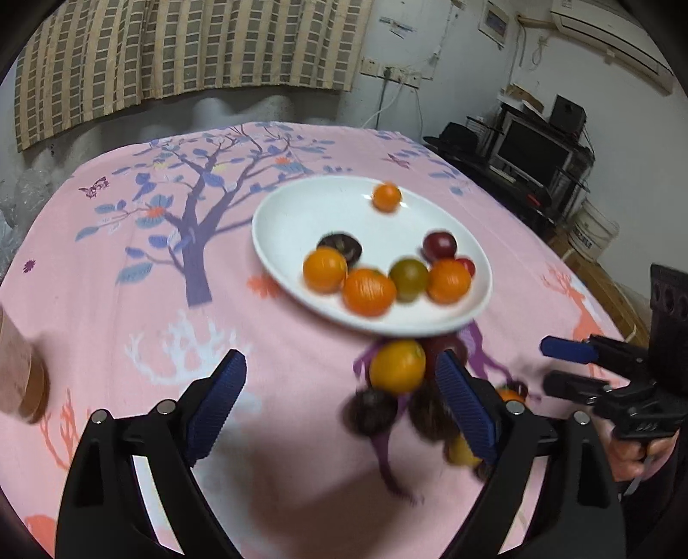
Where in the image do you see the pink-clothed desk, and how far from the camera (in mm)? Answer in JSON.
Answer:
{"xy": [128, 310], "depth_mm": 177}

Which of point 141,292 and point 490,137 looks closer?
point 141,292

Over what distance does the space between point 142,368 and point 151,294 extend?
0.240 ft

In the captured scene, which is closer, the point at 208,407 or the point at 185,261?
the point at 208,407

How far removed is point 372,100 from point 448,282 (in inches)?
45.43

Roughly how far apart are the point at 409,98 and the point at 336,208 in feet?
3.79

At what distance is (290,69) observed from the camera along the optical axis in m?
0.70

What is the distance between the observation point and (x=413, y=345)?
0.565 feet

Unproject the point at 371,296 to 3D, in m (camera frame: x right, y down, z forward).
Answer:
(0.023, 0.010, 0.199)

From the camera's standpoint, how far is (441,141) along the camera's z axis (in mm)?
1121

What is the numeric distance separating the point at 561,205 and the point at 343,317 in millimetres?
1455

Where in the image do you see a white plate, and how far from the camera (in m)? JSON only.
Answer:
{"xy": [297, 214], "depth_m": 0.300}

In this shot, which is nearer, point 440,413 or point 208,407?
point 208,407

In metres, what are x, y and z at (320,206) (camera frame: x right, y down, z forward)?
(-0.025, -0.097, 0.322)

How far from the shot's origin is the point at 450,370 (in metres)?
0.10

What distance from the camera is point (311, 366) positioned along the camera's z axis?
184 mm

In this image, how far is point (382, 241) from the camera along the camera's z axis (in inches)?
11.87

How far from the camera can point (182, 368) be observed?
6.31 inches

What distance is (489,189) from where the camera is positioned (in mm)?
1002
